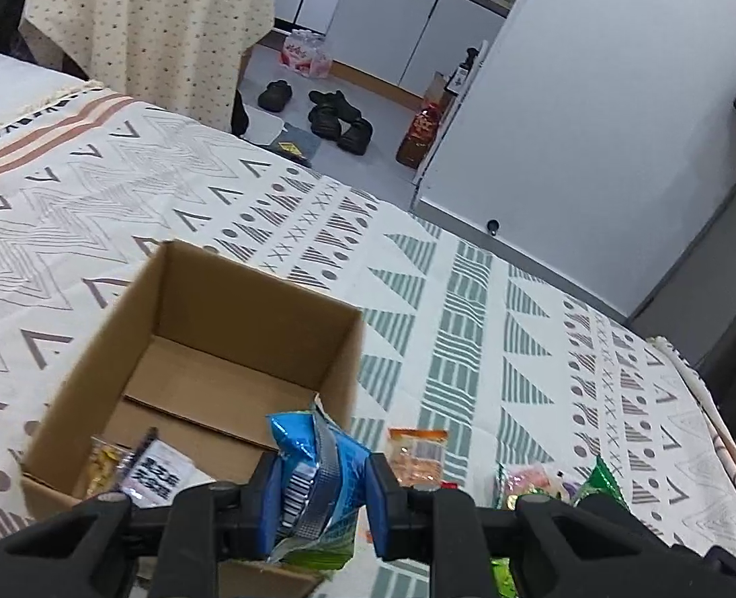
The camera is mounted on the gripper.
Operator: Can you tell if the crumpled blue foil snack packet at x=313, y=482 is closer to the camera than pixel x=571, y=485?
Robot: Yep
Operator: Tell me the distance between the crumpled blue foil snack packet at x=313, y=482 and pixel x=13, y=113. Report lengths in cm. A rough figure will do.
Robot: I get 72 centimetres.
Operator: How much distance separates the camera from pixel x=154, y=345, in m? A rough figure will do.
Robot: About 0.36 metres from the camera.
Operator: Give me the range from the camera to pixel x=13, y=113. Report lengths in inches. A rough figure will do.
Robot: I'd say 21 inches.
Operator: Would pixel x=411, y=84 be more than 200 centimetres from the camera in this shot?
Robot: Yep
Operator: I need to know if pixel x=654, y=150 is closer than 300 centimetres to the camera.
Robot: Yep
